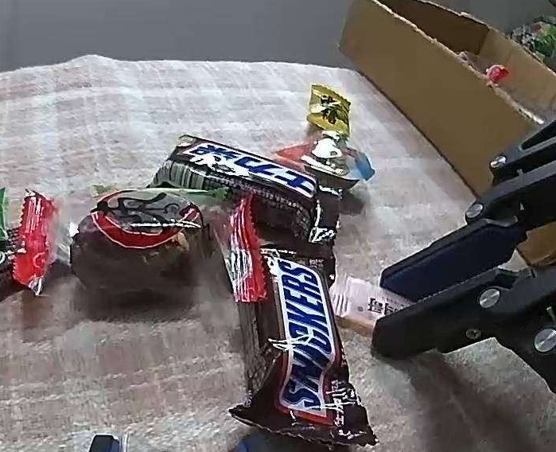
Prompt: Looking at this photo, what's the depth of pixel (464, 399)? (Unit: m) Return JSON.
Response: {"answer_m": 0.157}

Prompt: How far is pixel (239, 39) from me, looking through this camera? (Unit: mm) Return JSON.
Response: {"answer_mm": 721}

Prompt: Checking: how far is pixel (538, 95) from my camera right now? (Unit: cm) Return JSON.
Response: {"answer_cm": 38.1}

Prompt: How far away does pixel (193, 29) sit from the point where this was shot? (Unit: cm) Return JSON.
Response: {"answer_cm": 68.1}

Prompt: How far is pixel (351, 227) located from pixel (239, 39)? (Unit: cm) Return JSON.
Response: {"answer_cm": 59.1}

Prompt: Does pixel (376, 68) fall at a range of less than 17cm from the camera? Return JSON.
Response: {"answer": false}

